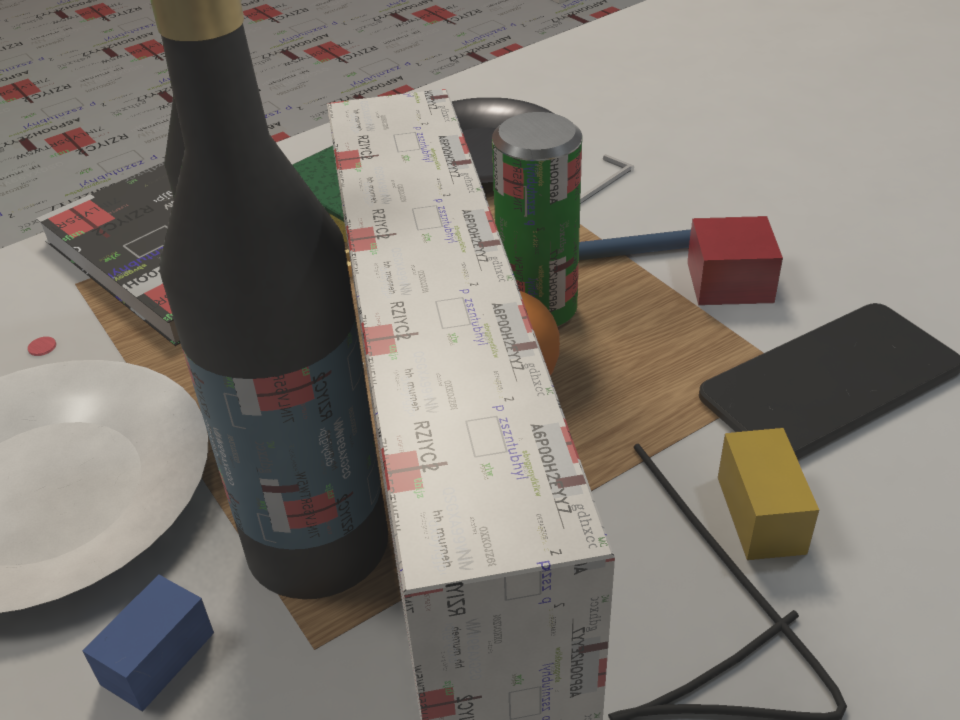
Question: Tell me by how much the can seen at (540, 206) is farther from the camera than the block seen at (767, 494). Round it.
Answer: 9 cm

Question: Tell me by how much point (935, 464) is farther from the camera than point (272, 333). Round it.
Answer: 16 cm

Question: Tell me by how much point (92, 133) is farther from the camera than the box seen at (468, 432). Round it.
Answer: 206 cm

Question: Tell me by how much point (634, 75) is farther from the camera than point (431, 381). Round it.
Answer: 62 cm

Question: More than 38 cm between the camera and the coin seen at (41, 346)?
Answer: yes

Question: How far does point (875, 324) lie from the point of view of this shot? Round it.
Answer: 65 cm

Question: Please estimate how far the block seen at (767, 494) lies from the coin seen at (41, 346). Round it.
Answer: 47 cm

